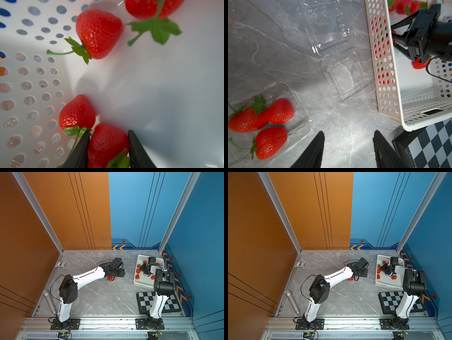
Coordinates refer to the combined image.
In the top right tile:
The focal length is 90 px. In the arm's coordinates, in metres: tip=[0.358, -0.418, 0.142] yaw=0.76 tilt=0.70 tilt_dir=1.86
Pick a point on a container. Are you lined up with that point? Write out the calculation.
Container: at (299, 116)
Going straight down, the gripper lands at: (330, 114)
Gap right in the picture ≈ -0.062 m
Gap up in the picture ≈ 0.001 m
Picture right, in the arm's axes = (cos(yaw), sin(yaw)) = (cos(0.76), sin(0.76)) = (0.725, 0.689)
Picture up, in the arm's axes = (-sin(yaw), cos(yaw)) = (-0.689, 0.725)
Move = gap right · picture right + gap up · picture up = -0.062 · (0.725, 0.689) + 0.001 · (-0.689, 0.725) = (-0.046, -0.042) m
New position = tip + move = (0.358, -0.418) + (-0.046, -0.042) = (0.312, -0.460) m
Length of the move = √((-0.046)² + (-0.042)²) = 0.062 m
Lined up (within 0.02 m)? 0.062 ≥ 0.02, so no
